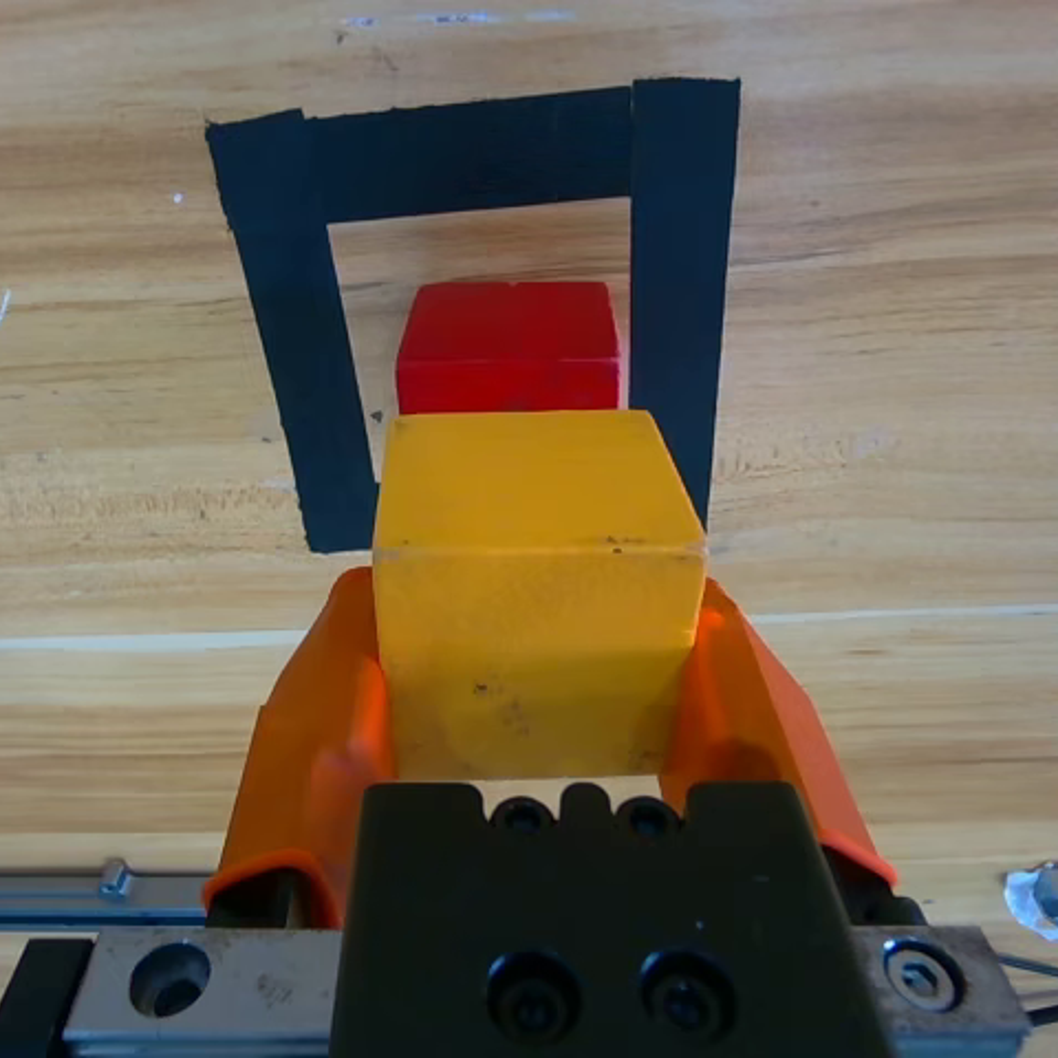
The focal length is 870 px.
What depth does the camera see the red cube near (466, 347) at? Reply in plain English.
The depth is 0.157 metres.
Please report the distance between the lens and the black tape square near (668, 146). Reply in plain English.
I'd estimate 0.165 metres.
